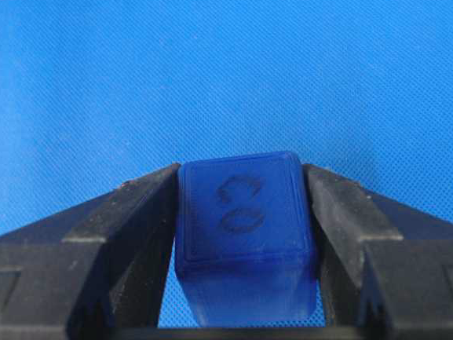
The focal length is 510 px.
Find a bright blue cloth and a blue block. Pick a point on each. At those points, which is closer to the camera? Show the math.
Bright blue cloth: at (136, 68), depth ≈ 21.9 cm
Blue block: at (246, 253), depth ≈ 12.6 cm
Comparison: 12.6 < 21.9
Answer: blue block
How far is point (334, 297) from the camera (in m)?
0.121
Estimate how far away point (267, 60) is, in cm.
21.7
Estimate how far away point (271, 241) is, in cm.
12.7
